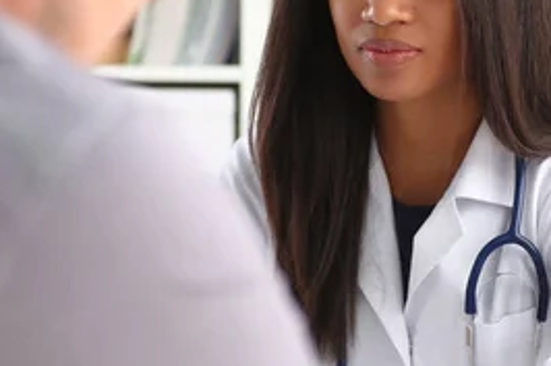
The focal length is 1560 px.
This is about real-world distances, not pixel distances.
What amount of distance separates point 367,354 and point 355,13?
365 millimetres

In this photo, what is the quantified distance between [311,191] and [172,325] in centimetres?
123

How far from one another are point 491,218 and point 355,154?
0.19 m

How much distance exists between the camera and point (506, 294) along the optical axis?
1.62m

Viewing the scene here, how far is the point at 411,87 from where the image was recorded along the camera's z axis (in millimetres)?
1644

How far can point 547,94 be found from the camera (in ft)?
5.45

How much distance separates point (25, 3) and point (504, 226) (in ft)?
3.69

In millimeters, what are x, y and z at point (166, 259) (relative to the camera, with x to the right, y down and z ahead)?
(-35, 25, 513)

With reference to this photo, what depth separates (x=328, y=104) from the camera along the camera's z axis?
1.78 meters

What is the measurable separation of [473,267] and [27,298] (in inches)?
45.1

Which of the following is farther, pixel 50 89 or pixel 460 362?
pixel 460 362

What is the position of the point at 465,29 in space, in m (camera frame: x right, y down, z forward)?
(0.20, -0.16, 1.62)

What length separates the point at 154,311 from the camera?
0.51 m

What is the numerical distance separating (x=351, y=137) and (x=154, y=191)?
4.16 feet

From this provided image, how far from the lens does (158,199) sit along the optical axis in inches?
20.3

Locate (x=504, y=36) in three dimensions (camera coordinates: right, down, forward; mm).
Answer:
(238, -153, 1610)

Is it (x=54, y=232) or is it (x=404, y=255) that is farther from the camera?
(x=404, y=255)

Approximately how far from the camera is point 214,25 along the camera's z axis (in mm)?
2785

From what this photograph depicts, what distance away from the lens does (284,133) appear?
5.82 feet

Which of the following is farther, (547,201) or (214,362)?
(547,201)

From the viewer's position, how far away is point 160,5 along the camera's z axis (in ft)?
9.11
